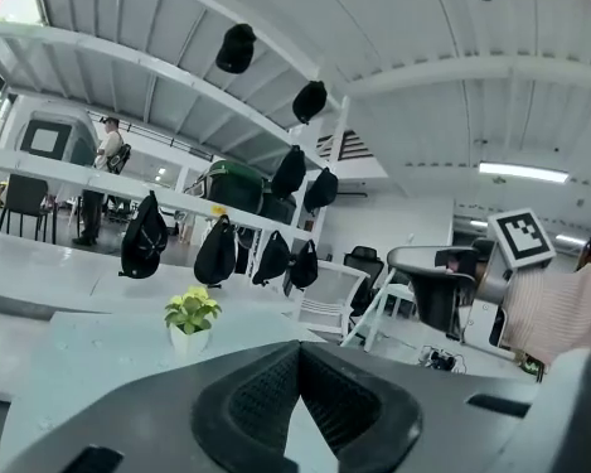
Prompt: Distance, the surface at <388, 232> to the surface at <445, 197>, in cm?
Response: 155

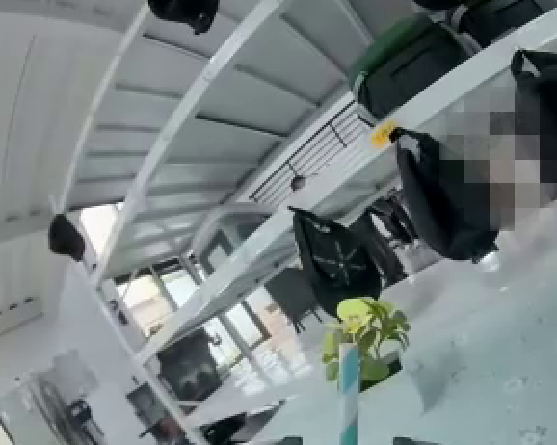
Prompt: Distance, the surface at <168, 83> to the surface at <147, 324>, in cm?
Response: 445

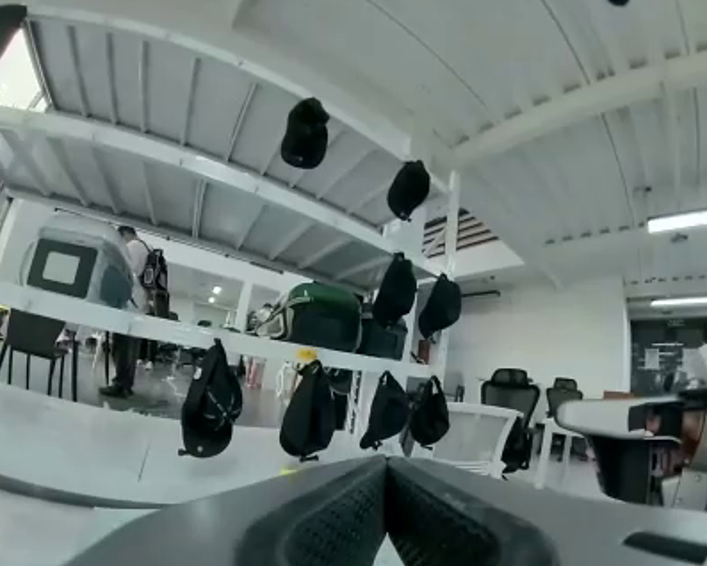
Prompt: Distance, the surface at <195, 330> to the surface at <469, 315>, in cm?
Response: 486

